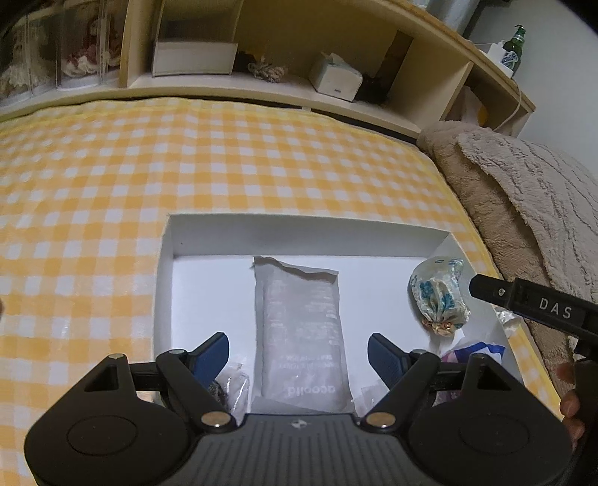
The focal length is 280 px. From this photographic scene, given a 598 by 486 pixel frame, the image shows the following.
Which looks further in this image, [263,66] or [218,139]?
[263,66]

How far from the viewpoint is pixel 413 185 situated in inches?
17.58

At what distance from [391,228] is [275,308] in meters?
0.156

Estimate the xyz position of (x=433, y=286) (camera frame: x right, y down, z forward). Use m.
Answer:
(0.133, 0.013, 0.253)

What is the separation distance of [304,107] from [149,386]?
54.9cm

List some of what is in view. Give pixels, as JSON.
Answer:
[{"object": "clear packet", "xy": [301, 329]}]

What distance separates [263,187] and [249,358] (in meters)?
0.204

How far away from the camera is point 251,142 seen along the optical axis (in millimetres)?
365

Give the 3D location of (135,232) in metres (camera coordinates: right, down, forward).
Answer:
(-0.157, -0.039, 0.236)

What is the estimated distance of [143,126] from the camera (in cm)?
32.0

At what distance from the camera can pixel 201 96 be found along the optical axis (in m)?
0.415

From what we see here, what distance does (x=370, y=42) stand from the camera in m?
0.562

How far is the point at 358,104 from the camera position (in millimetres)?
562

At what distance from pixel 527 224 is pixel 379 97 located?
0.535 m

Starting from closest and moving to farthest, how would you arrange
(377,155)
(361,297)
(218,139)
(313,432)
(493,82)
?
1. (313,432)
2. (361,297)
3. (218,139)
4. (377,155)
5. (493,82)

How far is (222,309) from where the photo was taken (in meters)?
0.223

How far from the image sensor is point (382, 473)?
4.2cm

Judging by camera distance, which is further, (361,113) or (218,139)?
(361,113)
